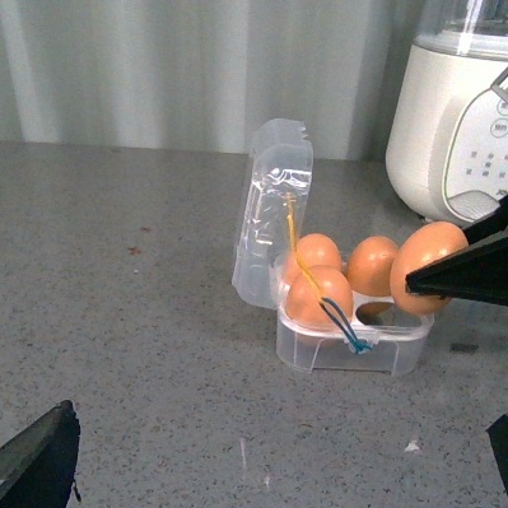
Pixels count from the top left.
In which direction and by how much should the end effector translate sideways to align with the brown egg at x=439, y=238?
0.107 m to the right.
Going 0.29 m along the direction the fingers point: short of the brown egg at x=439, y=238 still? (yes/no)
No.
